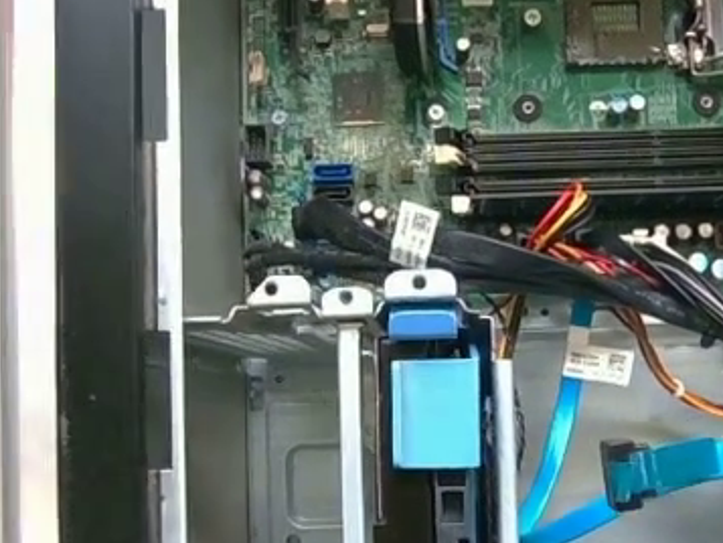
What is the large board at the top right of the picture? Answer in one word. Motherboard
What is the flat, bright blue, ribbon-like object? It is a flat blue cable.
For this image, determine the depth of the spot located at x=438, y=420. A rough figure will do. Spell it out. Seven inches
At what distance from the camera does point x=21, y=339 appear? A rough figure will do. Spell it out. Fifteen inches
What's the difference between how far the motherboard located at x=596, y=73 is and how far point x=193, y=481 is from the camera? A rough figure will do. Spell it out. Three inches
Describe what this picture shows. The picture shows the inside of an open computer case, with a circuit board, bundled wires, flat cables and a metal drive bay with blue plastic parts.
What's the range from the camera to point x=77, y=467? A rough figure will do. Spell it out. Seven inches
